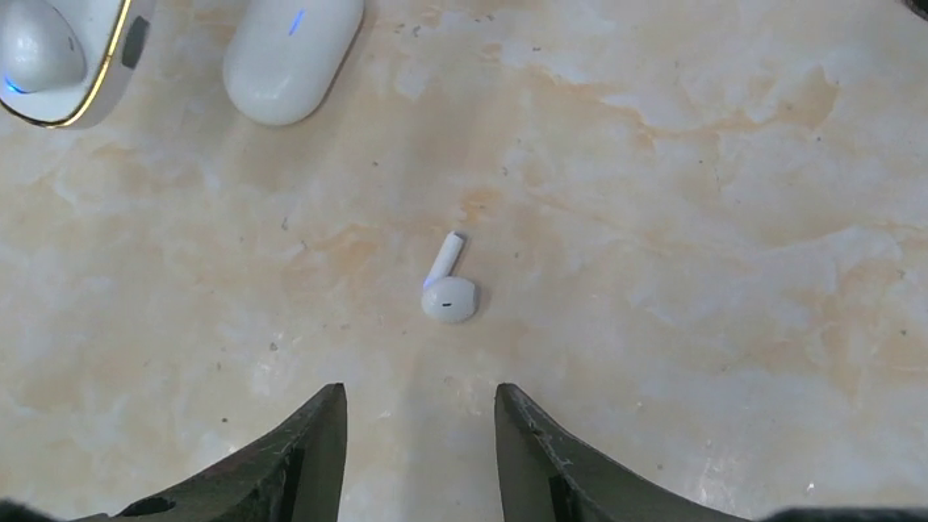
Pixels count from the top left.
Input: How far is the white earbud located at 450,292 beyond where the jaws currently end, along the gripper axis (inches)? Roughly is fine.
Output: 2 in
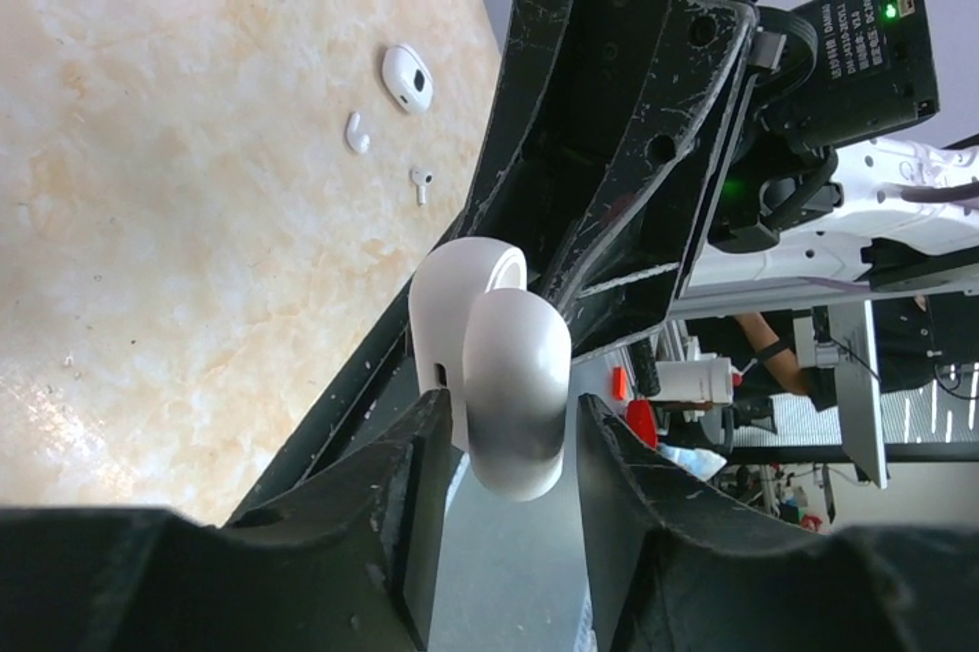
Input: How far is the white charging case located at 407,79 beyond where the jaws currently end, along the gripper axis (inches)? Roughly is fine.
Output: 15 in
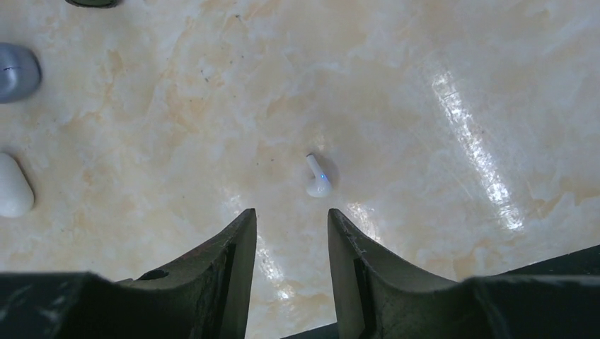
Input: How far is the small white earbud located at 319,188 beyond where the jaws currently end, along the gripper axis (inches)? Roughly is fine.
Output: 2 in
